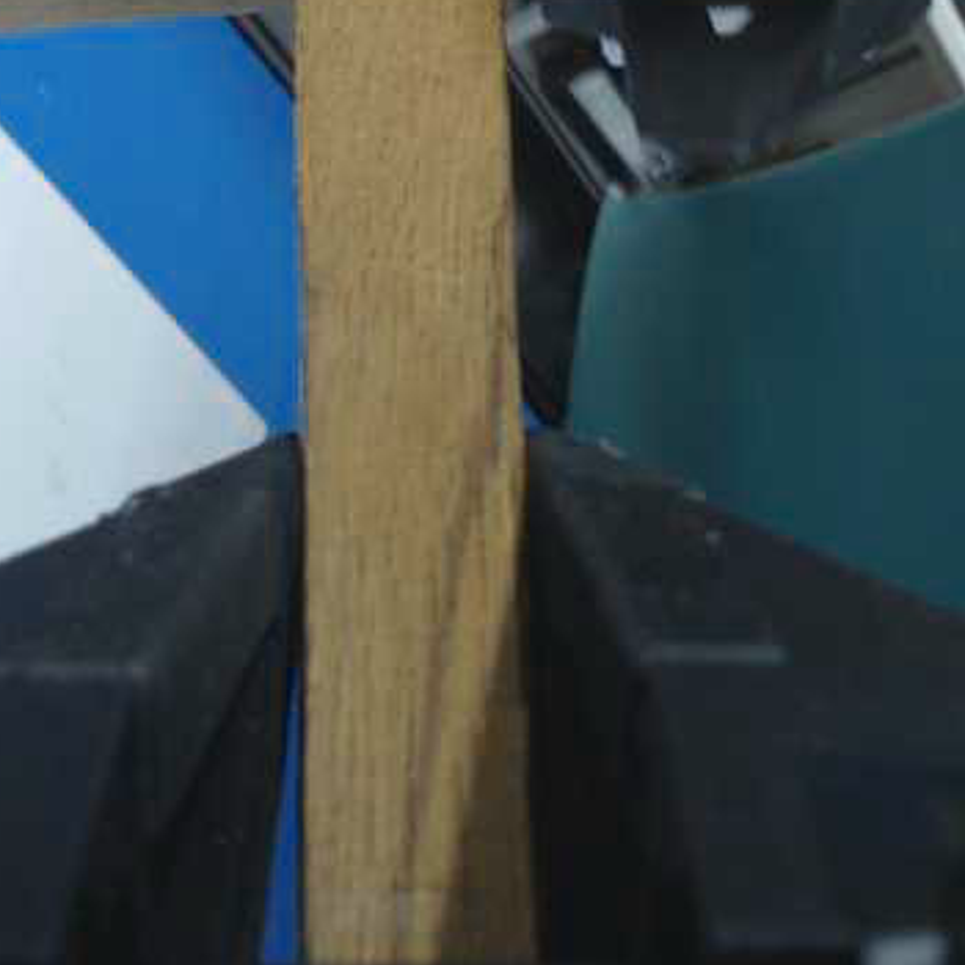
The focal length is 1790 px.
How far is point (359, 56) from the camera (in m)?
0.15
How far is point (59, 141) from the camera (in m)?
0.51
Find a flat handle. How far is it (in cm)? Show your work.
Position in the image: (409, 191)
Opposite edges: (308, 438), (523, 433)
Size in pixels = √((523 − 308)² + (438 − 433)²) = 215 px
True size ≈ 1.7 cm
Depth = focal length × true size / size in pixels = 1790 × 1.7 / 215 = 14.2 cm
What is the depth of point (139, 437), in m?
0.48
